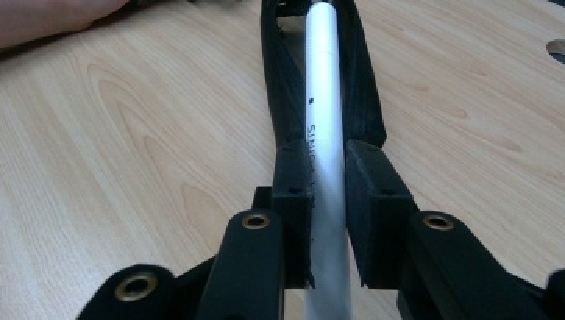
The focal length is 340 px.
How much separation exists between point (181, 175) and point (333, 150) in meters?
0.173

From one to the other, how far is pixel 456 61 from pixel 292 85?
0.718 feet

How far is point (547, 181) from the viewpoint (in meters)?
0.251

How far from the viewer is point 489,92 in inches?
12.12

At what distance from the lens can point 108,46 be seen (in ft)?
1.139

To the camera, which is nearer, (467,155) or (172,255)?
(172,255)

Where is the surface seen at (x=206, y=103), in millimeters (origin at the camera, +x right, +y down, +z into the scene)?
(-66, -49, 299)

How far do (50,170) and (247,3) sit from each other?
0.269 meters

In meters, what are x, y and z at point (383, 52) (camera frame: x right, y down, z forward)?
(0.103, -0.110, 0.342)

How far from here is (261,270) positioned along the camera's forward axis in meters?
0.060

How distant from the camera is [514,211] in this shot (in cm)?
23.7

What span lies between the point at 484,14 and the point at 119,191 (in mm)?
427

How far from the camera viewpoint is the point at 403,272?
0.078 meters

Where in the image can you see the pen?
[322, 77]

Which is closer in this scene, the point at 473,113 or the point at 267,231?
the point at 267,231

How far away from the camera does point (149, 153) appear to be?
26.7 centimetres

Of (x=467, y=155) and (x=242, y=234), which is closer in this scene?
(x=242, y=234)

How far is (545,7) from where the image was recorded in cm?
39.6
